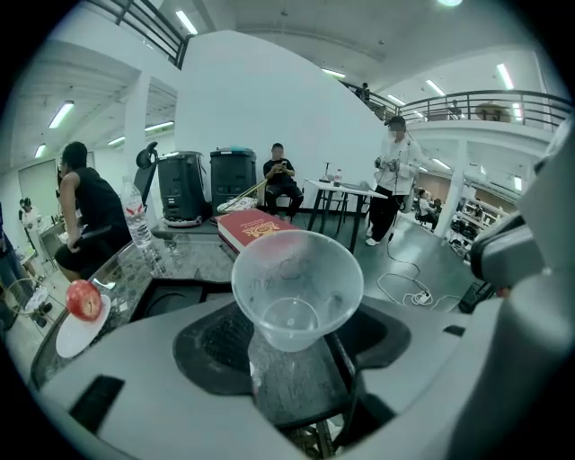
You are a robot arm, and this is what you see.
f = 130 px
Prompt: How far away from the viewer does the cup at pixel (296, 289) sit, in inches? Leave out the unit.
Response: 3.9

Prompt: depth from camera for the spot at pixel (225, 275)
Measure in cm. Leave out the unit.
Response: 28.1

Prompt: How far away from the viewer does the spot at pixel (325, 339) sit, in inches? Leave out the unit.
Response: 6.7

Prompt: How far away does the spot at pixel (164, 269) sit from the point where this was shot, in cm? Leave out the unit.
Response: 25.5

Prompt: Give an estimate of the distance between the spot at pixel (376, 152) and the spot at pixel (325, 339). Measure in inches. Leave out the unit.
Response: 127.6

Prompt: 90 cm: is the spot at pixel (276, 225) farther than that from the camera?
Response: No.

